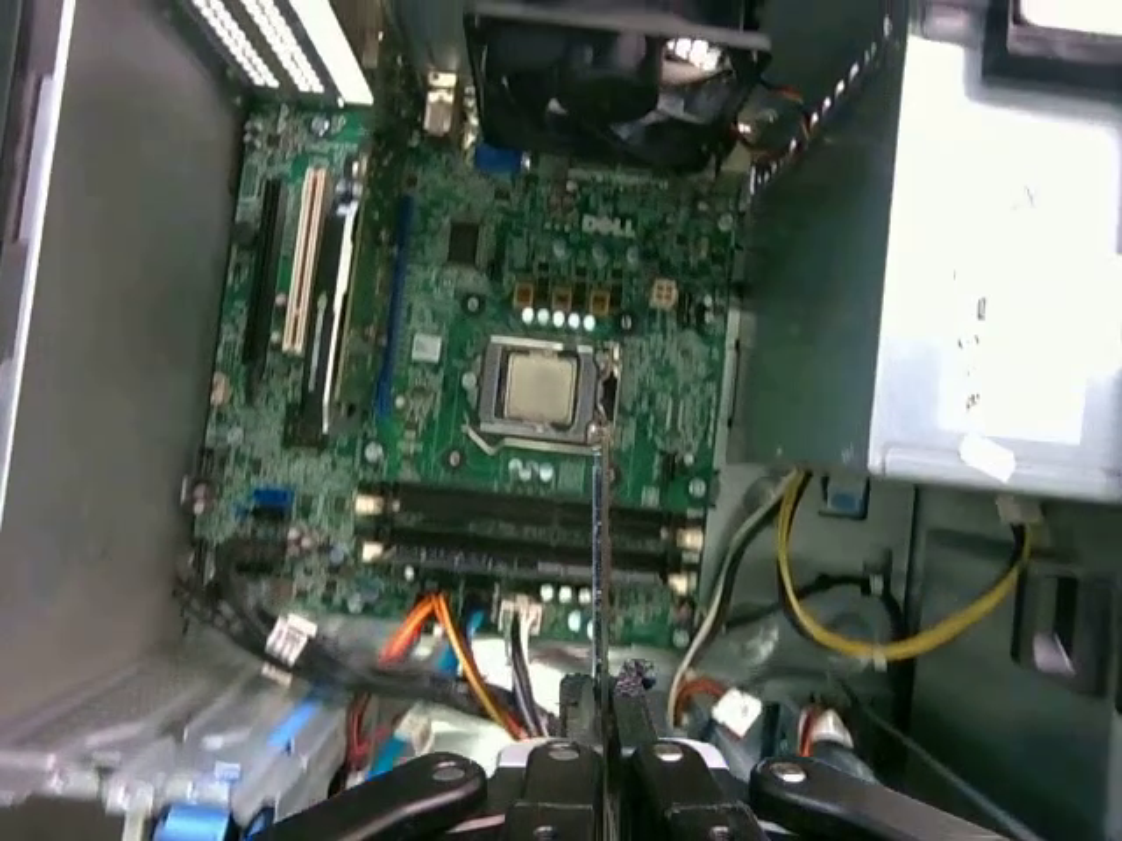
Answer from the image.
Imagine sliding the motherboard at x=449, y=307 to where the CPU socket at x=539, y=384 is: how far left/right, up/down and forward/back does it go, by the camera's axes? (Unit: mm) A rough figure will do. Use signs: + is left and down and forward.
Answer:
-44, 38, -6
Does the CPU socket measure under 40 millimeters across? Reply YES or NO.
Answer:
NO
